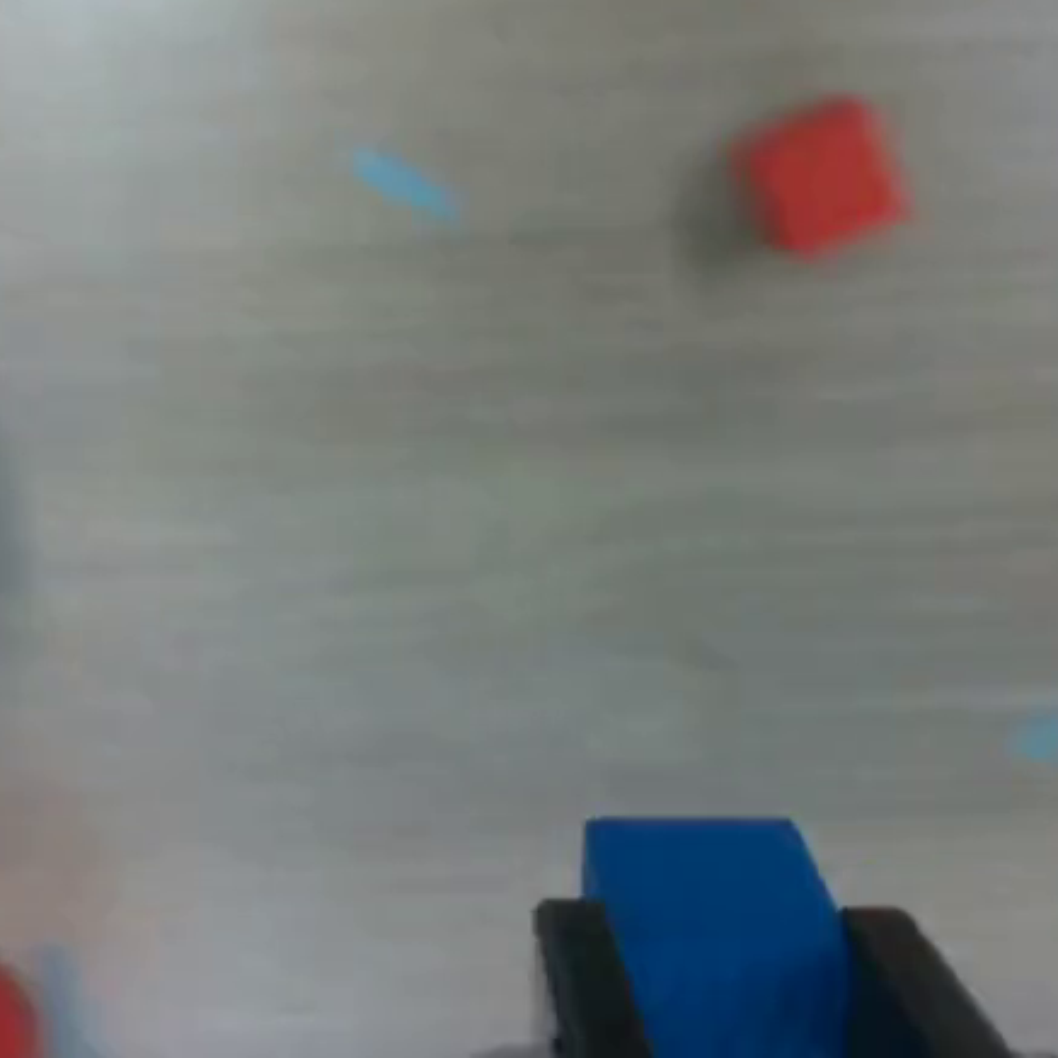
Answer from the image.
Which way sideways should the small red cube @ (821, 173) move so that it sits halfway across the photo horizontally?
Left
The gripper's maximum opening is 5 cm. Is the small red cube @ (821, 173) too wide to go between the fingers? True or false?
False
